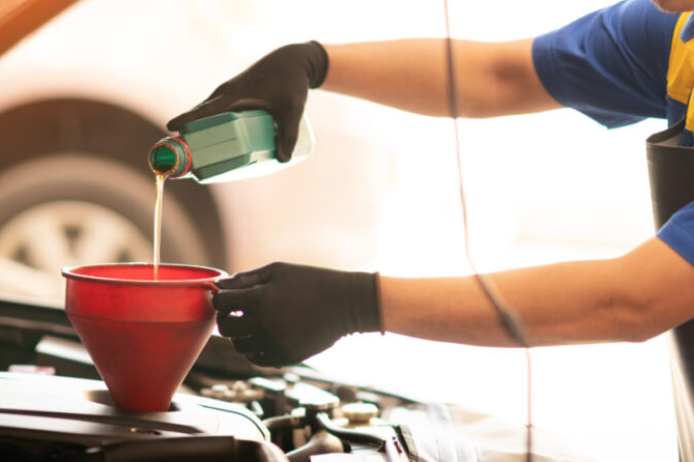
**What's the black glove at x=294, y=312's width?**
0.11m

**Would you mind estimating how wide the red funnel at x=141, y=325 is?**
0.18m

